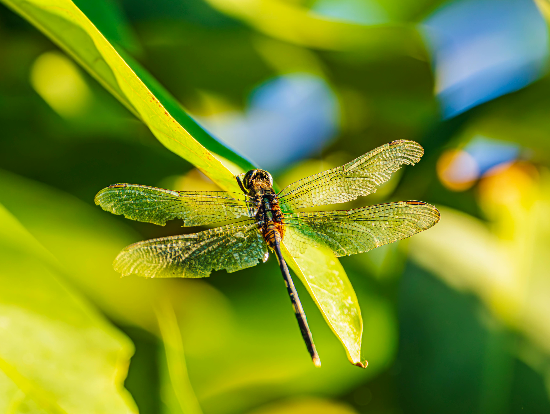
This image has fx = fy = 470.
Query: What depth would a depth sensor at the camera report for the dragonfly, in centimetres? A rough figure will do. Spell it out.
Result: Ten centimetres
Query: Determine the distance from the dragonfly at (x=271, y=222) to the surface at (x=96, y=170). Answer in centimetres. A rough figure will do. Spell it out.
Result: Four centimetres
Query: Any idea how far the surface at (x=233, y=200) is from the surface at (x=2, y=49), in centimetres? A rough figure will do. Spell it out.
Result: Six centimetres
Query: Which of these two is further from the camera: the surface at (x=233, y=200), the surface at (x=328, y=58)?
Result: The surface at (x=328, y=58)
